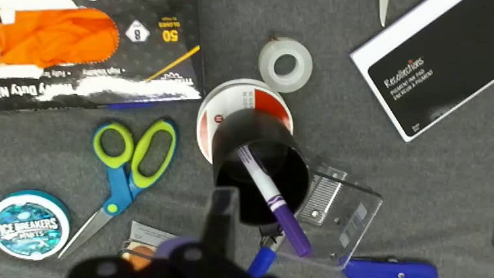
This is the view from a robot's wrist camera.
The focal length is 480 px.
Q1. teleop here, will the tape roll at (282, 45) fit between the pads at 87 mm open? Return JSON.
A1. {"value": true}

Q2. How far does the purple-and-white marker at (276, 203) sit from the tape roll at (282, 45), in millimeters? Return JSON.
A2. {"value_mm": 174}

